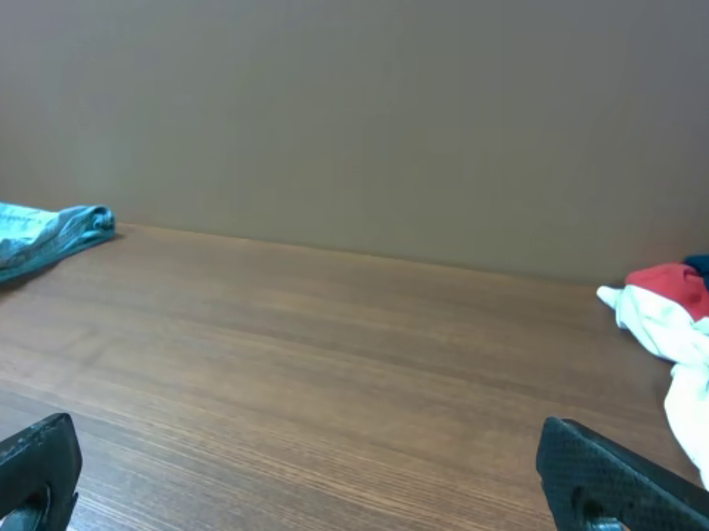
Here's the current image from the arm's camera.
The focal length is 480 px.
Input: Depth of the plain brown wall at (x=324, y=120) from the viewer?
Output: The z-distance from the camera to the plain brown wall at (x=324, y=120) is 602 mm.
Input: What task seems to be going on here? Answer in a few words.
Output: Probably sorting or folding clothes
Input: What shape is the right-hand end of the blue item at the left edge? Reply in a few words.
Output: Rounded, like a fold
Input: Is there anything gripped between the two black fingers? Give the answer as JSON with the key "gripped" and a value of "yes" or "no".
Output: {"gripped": "no"}
